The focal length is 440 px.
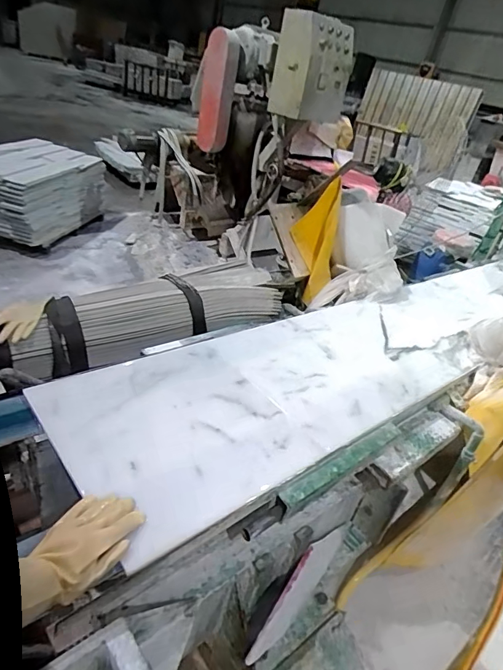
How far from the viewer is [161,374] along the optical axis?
1006mm

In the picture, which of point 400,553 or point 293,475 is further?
point 400,553

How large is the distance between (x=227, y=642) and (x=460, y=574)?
1.078 m

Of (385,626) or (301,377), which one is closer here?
(301,377)

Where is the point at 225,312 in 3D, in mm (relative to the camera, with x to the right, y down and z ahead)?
(-82, -72, 1424)

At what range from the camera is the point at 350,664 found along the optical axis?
964mm

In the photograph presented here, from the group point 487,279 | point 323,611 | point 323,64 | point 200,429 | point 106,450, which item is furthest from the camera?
point 323,64

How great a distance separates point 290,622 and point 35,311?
98.9cm

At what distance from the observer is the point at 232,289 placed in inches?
58.82

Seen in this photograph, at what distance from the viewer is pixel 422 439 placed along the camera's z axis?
1.108m

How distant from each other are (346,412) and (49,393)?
2.126 ft

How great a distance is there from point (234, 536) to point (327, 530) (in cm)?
28.5

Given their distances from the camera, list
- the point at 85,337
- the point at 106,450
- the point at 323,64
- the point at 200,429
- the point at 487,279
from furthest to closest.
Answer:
the point at 323,64 > the point at 487,279 > the point at 85,337 > the point at 200,429 > the point at 106,450

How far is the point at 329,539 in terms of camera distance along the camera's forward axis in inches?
42.43

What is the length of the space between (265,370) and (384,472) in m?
0.362

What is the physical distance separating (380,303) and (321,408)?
27.60 inches

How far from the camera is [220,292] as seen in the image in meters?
1.456

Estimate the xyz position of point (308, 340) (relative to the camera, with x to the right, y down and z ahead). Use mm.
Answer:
(166, 17, 1285)

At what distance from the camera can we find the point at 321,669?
934mm

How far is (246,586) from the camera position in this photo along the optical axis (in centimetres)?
85.4

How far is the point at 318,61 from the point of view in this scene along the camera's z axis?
240.1 cm

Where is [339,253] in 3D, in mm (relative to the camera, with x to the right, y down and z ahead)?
(320, -296, 1612)

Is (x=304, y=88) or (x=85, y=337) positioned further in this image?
(x=304, y=88)
